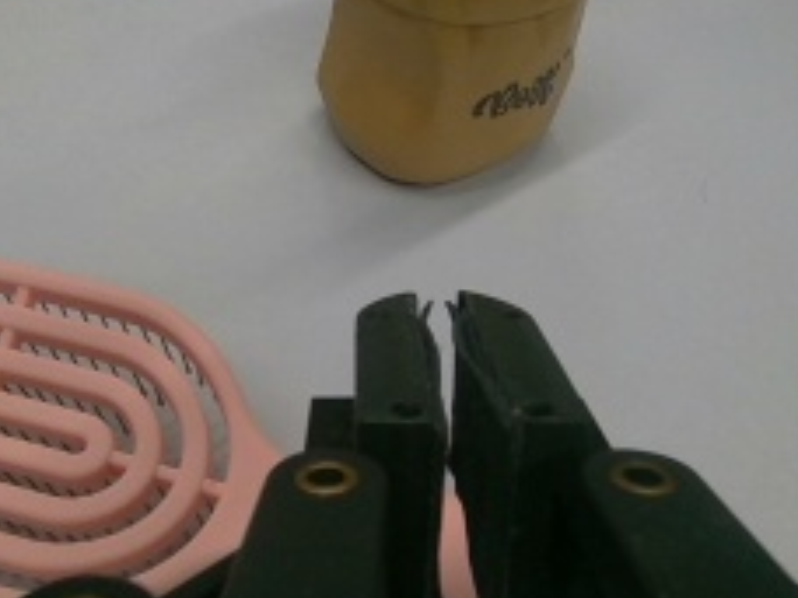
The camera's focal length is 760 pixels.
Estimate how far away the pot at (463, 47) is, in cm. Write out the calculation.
Physical size: about 7.4 cm
Edges: (335, 12), (573, 50)
Apparent size = sqrt((573 - 335)^2 + (50 - 12)^2) = 241 px
Distance = focal length * physical size / apparent size = 760 * 7.4 / 241 = 23.3 cm
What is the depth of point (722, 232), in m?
0.250
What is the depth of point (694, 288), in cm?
23.4
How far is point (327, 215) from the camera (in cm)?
24.5
